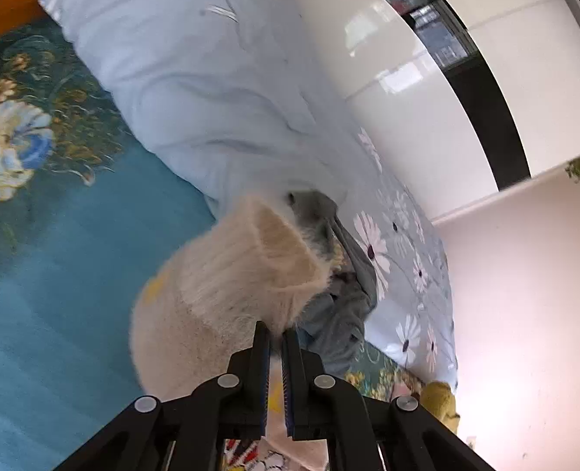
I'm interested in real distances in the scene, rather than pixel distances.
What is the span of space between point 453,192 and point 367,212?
0.96 meters

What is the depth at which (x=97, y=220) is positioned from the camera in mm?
311

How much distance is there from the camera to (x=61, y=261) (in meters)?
0.26

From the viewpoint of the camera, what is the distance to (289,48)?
0.64 meters

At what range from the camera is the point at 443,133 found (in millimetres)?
1144

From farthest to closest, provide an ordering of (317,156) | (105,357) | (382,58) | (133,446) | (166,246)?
(382,58) → (317,156) → (166,246) → (105,357) → (133,446)

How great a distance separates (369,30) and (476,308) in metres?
1.93

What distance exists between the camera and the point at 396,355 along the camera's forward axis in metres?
0.66

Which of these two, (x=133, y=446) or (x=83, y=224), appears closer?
(x=133, y=446)

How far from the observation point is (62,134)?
0.29 meters

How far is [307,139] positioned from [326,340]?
489 mm

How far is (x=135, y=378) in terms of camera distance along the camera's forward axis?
27.3 centimetres

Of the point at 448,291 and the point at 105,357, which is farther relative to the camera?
the point at 448,291

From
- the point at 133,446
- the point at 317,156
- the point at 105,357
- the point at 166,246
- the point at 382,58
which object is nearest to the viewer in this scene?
the point at 133,446

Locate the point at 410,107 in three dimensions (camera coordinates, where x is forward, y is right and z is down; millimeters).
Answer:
(1106, 593, -627)

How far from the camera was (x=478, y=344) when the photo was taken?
148.6cm

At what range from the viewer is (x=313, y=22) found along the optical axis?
0.91 m

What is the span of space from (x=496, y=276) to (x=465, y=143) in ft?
3.61

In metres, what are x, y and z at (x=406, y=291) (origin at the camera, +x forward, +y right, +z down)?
(0.777, 0.368, 0.171)

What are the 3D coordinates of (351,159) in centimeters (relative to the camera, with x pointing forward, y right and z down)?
(83.8, 20.3, -25.0)

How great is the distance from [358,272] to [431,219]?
1292 millimetres

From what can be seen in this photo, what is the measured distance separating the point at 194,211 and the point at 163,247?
9.2 centimetres

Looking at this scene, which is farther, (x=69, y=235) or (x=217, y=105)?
(x=217, y=105)
